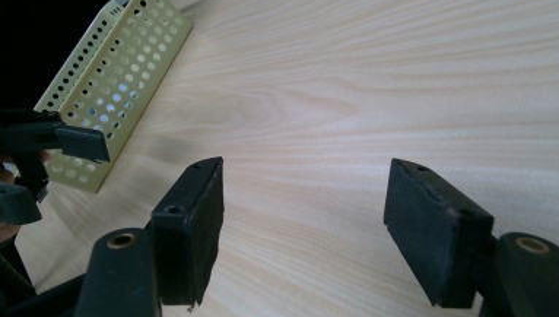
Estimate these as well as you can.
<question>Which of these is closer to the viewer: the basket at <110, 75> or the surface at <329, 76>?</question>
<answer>surface at <329, 76></answer>
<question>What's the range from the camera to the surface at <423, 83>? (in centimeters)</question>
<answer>16.7</answer>
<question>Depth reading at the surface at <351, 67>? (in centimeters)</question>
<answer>20.7</answer>
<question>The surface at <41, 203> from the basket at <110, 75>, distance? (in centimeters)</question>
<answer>31.0</answer>
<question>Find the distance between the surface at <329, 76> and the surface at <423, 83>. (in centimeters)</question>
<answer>6.7</answer>
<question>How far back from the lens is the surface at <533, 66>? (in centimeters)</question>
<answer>13.7</answer>
